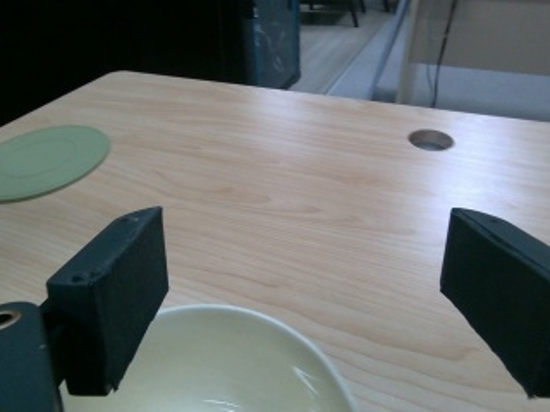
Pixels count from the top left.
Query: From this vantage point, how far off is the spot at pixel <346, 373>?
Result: Roughly 228 mm
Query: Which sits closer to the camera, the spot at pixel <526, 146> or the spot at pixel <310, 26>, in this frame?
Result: The spot at pixel <526, 146>
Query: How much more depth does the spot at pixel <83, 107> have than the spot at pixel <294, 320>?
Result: Roughly 293 mm
